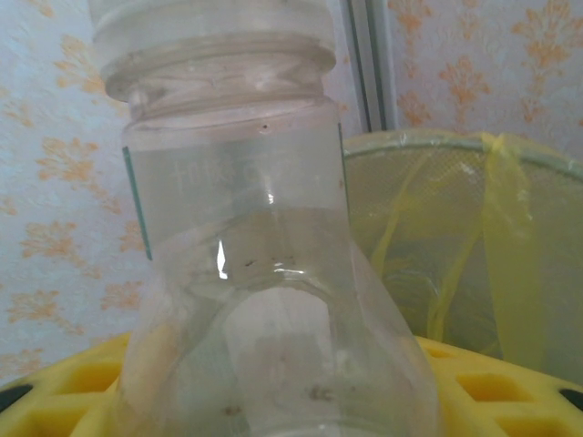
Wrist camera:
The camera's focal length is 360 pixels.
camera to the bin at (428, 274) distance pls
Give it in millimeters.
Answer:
about 307 mm
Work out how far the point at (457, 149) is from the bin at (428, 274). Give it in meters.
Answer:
about 0.128 m
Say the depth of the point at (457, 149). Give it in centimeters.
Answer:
about 22.0 cm
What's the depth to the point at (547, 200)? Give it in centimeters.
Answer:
about 19.8 cm
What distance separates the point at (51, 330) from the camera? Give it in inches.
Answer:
about 17.3 in
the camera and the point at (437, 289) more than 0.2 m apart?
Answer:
yes
